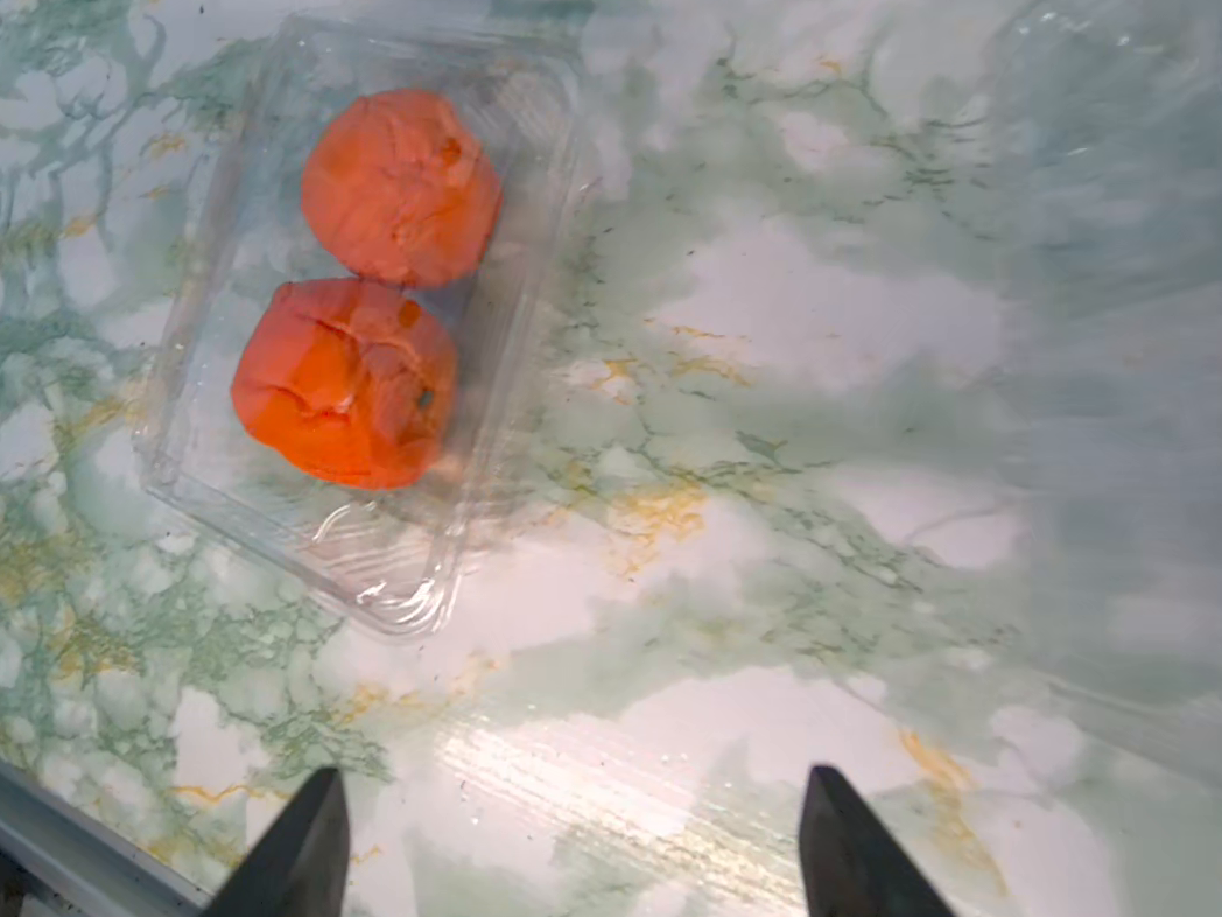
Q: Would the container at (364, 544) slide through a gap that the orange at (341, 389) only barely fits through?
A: no
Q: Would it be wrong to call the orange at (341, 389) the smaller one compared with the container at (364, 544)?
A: no
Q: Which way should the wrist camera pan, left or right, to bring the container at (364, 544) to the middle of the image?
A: left
